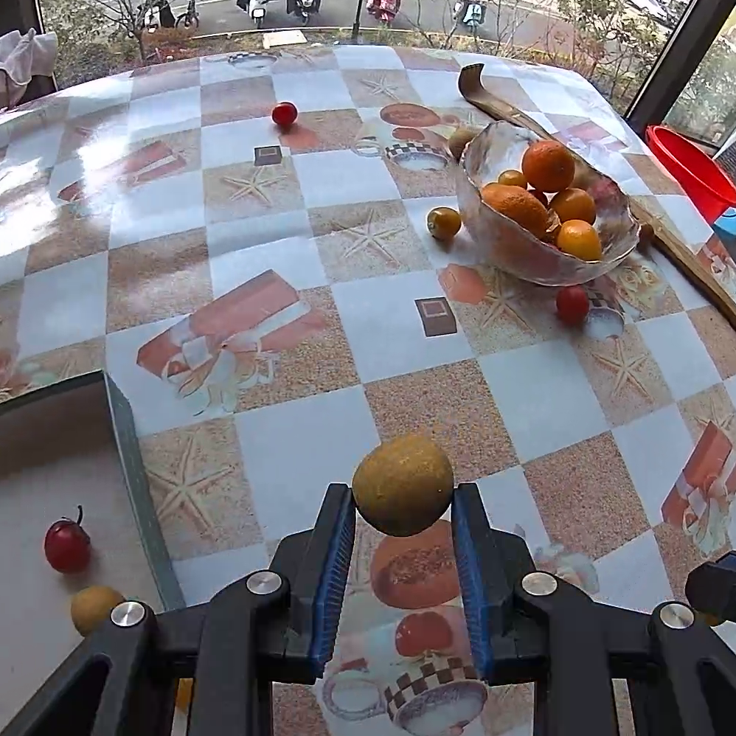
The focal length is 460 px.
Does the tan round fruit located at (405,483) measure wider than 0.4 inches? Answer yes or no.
yes
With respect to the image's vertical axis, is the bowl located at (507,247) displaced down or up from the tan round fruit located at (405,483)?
up
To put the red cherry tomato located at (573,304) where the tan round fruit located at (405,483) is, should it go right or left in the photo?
left
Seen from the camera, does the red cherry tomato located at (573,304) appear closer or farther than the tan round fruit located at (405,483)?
farther
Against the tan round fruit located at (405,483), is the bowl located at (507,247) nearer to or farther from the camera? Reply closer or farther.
farther
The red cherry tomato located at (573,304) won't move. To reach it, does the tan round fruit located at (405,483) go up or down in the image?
up
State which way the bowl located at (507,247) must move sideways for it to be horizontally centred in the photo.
left
